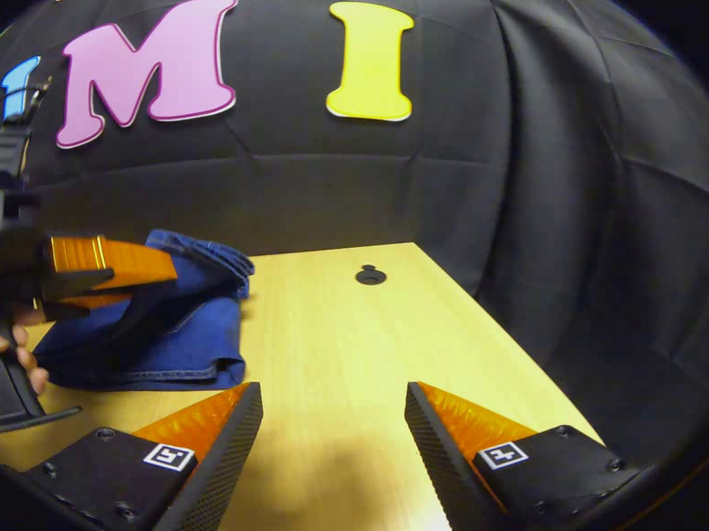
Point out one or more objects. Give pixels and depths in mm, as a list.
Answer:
- jeans (168, 336): 270 mm
- counter (331, 345): 332 mm

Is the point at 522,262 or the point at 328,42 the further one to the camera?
the point at 522,262

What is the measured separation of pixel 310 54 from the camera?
0.352m

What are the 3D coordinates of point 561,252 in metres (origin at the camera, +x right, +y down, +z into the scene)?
(0.435, -0.027, 0.491)

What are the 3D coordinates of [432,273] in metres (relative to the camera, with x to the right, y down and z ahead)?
(0.137, 0.016, 0.494)

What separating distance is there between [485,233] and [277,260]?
487 millimetres

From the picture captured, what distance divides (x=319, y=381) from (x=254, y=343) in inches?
4.08

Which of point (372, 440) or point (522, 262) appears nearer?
point (372, 440)

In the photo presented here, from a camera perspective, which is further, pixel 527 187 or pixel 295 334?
pixel 527 187

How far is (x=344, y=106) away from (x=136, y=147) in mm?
365

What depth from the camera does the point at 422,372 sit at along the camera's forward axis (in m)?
0.289

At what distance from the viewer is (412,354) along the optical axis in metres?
0.317

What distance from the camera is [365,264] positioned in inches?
20.35

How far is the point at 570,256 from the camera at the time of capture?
47.7 cm

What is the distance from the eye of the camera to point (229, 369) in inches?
10.21

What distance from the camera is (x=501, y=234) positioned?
0.626 meters

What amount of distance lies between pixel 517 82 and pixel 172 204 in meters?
0.788

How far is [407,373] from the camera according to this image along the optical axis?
0.289 m
